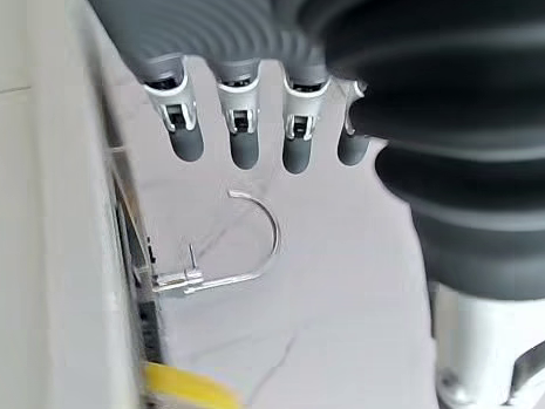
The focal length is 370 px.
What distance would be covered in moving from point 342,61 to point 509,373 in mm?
159

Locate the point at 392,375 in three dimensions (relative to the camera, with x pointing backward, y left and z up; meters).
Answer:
(-0.764, -0.269, -0.385)

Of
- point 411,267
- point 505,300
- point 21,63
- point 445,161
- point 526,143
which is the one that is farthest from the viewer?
point 411,267

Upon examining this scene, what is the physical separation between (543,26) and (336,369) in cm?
82.2

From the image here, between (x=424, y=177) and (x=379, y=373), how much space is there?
0.81 metres

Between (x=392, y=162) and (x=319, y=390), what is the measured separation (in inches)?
30.18

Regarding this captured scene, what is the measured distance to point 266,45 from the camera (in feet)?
0.32

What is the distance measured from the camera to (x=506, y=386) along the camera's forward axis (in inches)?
6.22

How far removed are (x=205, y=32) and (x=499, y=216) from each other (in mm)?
80

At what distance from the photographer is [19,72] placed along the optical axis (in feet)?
1.50

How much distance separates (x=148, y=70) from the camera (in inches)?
7.38

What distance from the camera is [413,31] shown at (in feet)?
0.21

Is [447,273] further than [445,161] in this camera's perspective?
Yes

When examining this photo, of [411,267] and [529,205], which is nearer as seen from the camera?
[529,205]

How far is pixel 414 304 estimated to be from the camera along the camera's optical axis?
0.86 meters

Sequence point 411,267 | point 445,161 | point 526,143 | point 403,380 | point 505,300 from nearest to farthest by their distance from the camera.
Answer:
point 526,143, point 445,161, point 505,300, point 403,380, point 411,267

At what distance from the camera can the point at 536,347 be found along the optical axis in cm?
14.3

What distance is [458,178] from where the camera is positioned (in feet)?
0.27

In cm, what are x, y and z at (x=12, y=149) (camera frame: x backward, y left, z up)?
(-38.7, 25.3, 5.1)

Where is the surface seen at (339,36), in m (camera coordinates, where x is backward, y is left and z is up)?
(-0.079, -0.014, 0.033)

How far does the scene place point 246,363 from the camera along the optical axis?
759 mm

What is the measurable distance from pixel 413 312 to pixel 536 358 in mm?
765

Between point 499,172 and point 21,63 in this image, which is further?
point 21,63
